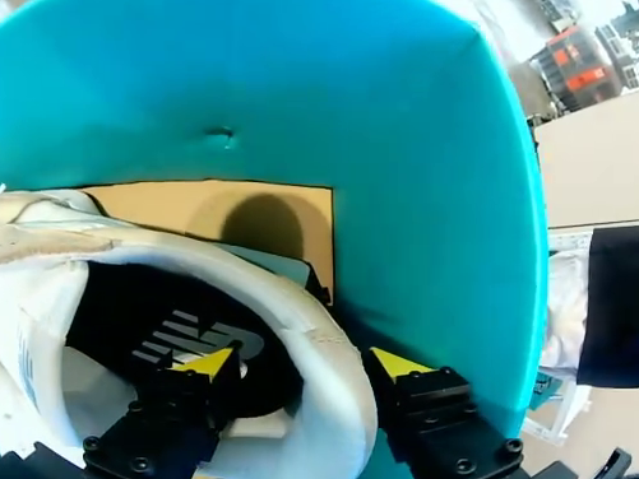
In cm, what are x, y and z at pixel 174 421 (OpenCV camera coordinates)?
(-3.8, 4.8, 5.1)

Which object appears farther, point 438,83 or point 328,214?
point 328,214

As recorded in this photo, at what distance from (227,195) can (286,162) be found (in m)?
0.045

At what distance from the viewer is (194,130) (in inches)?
3.89

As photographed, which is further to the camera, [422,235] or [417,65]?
[422,235]

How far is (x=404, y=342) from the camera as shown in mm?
101

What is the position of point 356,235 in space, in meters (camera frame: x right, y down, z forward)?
(0.020, -0.003, 0.146)

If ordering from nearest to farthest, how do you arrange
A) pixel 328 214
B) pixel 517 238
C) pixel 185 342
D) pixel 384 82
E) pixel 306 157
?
pixel 517 238 < pixel 384 82 < pixel 185 342 < pixel 306 157 < pixel 328 214

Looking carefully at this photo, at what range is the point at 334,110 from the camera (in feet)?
0.313

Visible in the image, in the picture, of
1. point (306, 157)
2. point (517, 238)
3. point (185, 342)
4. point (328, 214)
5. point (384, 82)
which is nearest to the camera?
point (517, 238)

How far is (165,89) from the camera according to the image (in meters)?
0.071

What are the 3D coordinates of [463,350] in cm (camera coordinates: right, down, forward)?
(4.5, 3.3, 6.9)

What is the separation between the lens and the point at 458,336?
2.83 inches

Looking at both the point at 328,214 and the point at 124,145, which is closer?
the point at 124,145

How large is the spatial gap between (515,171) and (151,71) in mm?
108

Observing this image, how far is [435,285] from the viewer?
8.5 centimetres

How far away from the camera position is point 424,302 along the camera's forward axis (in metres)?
0.091

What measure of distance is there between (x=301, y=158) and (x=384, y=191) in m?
0.048

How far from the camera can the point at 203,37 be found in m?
0.054

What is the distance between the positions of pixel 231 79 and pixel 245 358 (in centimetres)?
11.3

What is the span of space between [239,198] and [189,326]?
0.084m

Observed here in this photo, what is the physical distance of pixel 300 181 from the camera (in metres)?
0.164

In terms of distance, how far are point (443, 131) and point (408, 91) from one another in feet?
0.067
